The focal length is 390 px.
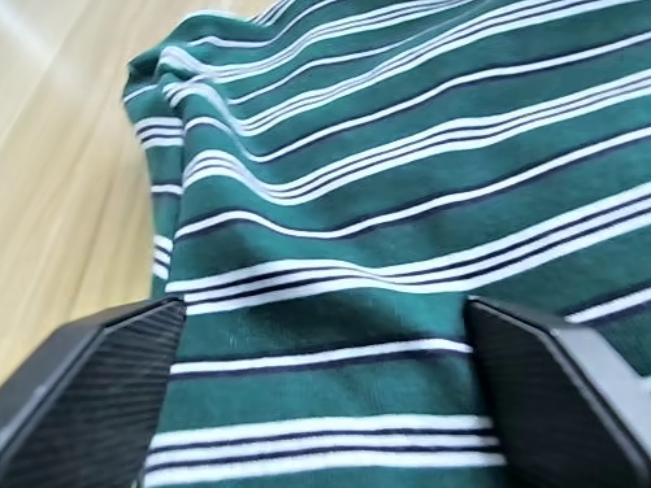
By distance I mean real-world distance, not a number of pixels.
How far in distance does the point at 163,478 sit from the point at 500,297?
86 millimetres

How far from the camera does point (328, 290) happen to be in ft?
0.299

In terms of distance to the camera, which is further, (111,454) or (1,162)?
(1,162)

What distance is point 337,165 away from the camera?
0.129m

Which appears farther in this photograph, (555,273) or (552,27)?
(552,27)

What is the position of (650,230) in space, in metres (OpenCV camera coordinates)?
(0.073, -0.003, 0.089)

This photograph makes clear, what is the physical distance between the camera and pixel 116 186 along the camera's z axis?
0.169m

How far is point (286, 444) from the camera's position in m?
0.079

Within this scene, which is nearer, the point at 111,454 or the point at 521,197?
the point at 111,454

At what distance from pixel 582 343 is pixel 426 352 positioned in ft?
0.096

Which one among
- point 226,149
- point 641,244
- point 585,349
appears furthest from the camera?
point 226,149

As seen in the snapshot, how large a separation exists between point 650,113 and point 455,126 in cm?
4.8

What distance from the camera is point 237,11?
0.725 feet

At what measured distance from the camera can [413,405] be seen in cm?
8.0

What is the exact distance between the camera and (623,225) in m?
0.092

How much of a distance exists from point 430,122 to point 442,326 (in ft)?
0.229

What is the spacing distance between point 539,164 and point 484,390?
0.064m

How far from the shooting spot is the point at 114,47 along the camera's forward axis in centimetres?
23.8

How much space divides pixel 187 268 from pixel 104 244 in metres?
0.069

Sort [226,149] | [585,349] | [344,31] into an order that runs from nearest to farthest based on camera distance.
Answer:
[585,349], [226,149], [344,31]

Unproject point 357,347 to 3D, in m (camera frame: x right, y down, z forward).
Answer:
(0.007, 0.023, 0.087)

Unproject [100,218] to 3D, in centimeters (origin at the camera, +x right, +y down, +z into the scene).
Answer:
(-9.2, -1.0, 16.0)

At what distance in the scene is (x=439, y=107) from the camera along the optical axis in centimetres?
12.9
